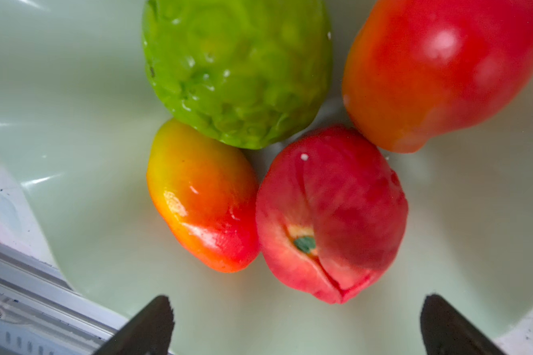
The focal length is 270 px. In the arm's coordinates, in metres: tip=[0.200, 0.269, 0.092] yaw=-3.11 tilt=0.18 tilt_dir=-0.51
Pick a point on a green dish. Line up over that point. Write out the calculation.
Green dish: pixel (511, 184)
Where the gripper would land: (299, 276)
Error right in the image ~ 0.080 m
Error up in the image ~ 0.033 m
Image right, in the arm's axes = (cos(yaw), sin(yaw)) = (cos(-3.11), sin(-3.11)) = (-1.000, -0.032)
Image up, in the arm's axes = (-sin(yaw), cos(yaw)) = (0.032, -1.000)
Move = error right * image right + error up * image up = 0.080 * (-1.000, -0.032) + 0.033 * (0.032, -1.000) = (-0.079, -0.036) m
Goal = tip + move = (0.200, 0.269) + (-0.079, -0.036) = (0.121, 0.233) m
Length of the move = sqrt((-0.079)**2 + (-0.036)**2) = 0.087 m
Lined up before moving (within 0.02 m)? 0.087 >= 0.02, so no
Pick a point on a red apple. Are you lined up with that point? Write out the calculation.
Red apple: pixel (332, 208)
Where the gripper would land: (299, 276)
Error right in the image ~ 0.012 m
Error up in the image ~ 0.032 m
Image right, in the arm's axes = (cos(yaw), sin(yaw)) = (cos(-3.11), sin(-3.11)) = (-1.000, -0.032)
Image up, in the arm's axes = (-sin(yaw), cos(yaw)) = (0.032, -1.000)
Move = error right * image right + error up * image up = 0.012 * (-1.000, -0.032) + 0.032 * (0.032, -1.000) = (-0.011, -0.032) m
Goal = tip + move = (0.200, 0.269) + (-0.011, -0.032) = (0.189, 0.237) m
Length of the move = sqrt((-0.011)**2 + (-0.032)**2) = 0.034 m
Lined up (within 0.02 m)? 0.034 >= 0.02, so no
